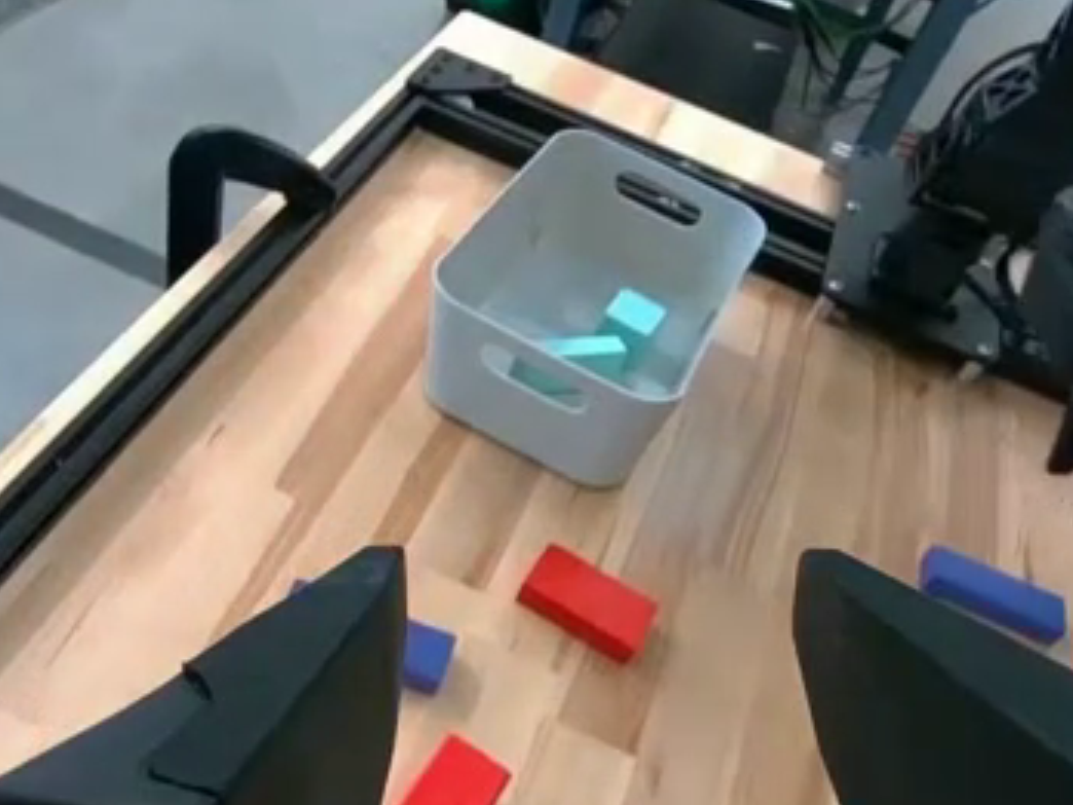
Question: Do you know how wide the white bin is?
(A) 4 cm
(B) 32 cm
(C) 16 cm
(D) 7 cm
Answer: C

